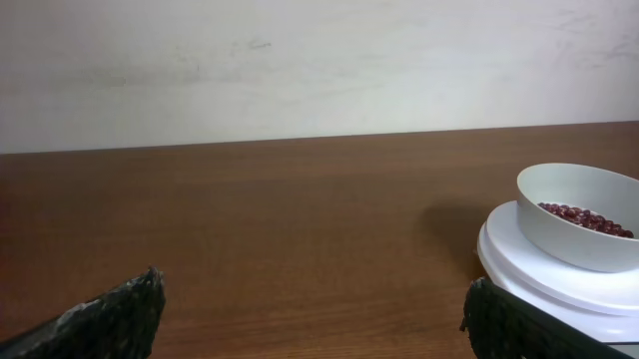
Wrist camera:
> Which one's closer to the fingers, the white scale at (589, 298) or the bowl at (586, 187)?
the white scale
